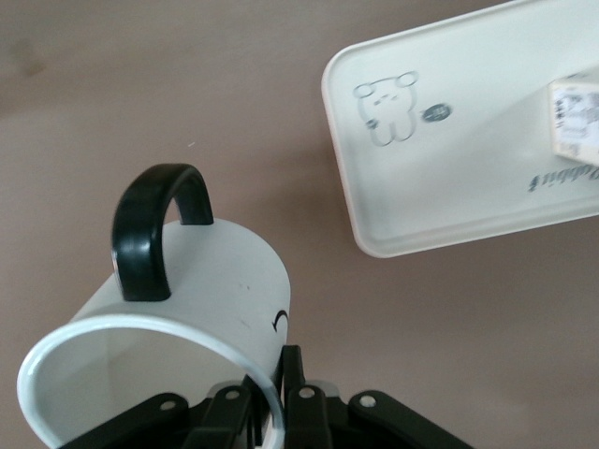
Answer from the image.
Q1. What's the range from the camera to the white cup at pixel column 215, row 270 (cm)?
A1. 15 cm

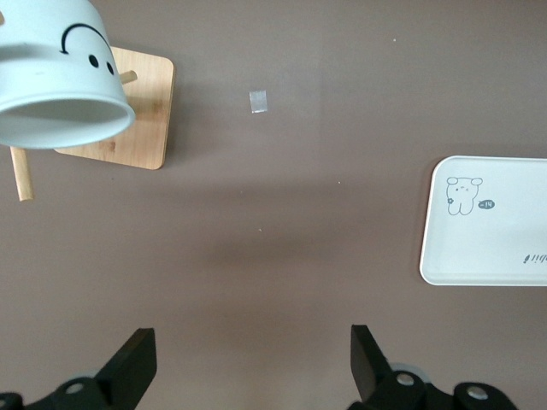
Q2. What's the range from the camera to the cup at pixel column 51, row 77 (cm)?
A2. 20 cm

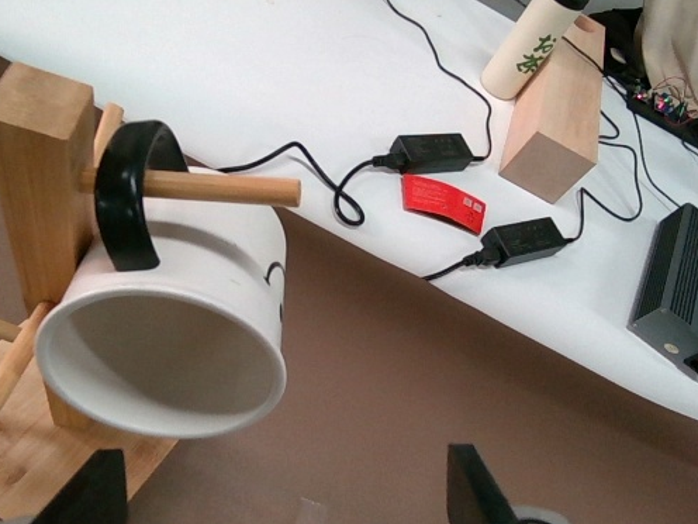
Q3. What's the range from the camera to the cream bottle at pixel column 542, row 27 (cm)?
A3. 80 cm

